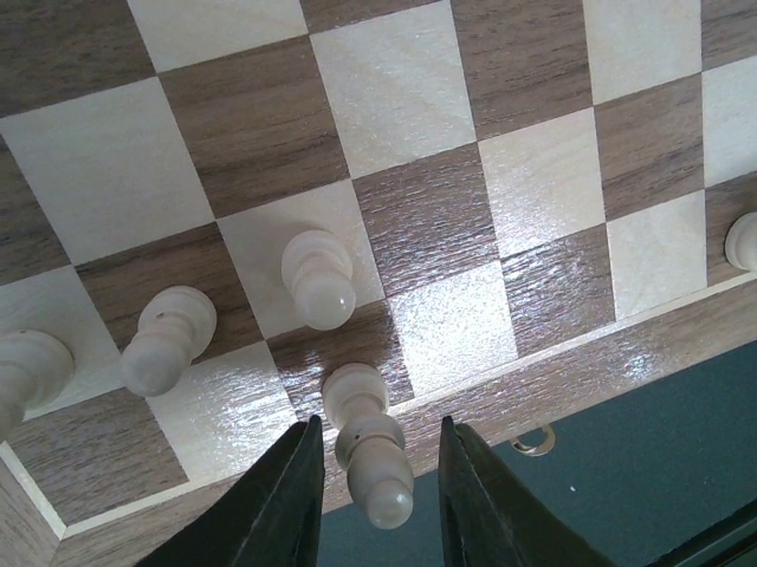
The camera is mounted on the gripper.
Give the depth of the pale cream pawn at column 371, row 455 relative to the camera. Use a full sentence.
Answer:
The estimated depth of the pale cream pawn at column 371, row 455 from the camera is 9 centimeters.
